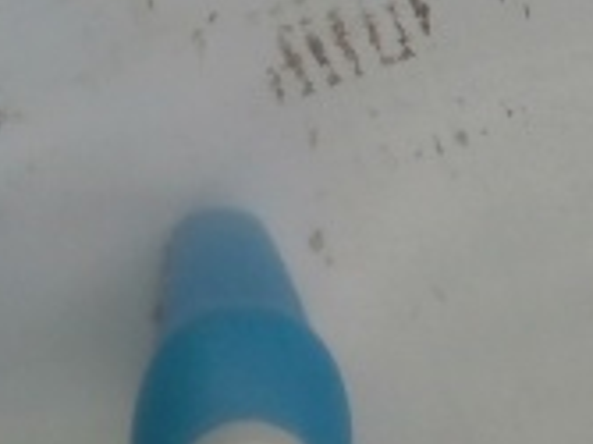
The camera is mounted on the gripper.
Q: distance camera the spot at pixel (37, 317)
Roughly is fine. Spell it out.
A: Thirty-three centimetres
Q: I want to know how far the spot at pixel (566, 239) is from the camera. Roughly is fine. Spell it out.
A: Thirty-five centimetres
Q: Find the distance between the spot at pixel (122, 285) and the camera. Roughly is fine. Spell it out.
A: Thirty-three centimetres
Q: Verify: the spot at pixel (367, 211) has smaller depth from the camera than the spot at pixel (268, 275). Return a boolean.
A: False
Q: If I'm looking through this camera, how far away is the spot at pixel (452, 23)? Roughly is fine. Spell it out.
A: Thirty-three centimetres
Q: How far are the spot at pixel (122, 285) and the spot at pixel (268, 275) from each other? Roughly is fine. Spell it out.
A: Twelve centimetres
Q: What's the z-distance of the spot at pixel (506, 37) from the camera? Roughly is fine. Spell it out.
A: Thirty-four centimetres
